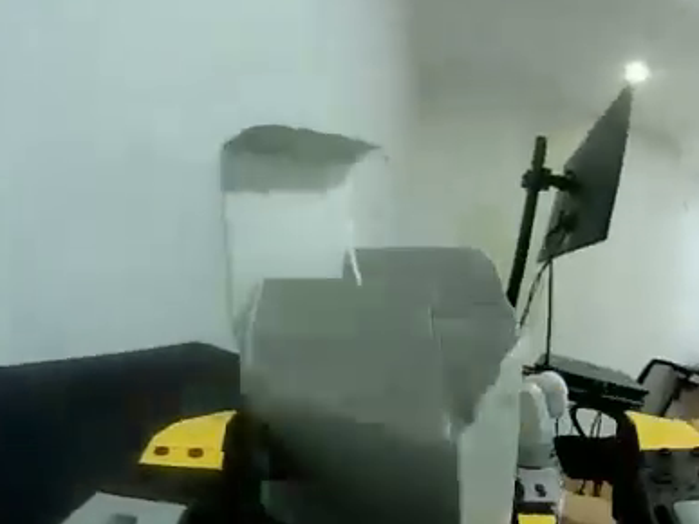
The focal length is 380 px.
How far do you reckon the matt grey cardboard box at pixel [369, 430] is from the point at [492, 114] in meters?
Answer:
2.64
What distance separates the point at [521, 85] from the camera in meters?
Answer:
2.11
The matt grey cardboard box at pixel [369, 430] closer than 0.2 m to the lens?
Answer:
yes
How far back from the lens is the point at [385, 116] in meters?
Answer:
1.94
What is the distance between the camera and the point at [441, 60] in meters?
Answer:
2.15
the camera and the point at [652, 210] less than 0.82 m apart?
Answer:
no
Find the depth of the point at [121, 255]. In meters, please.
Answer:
0.58
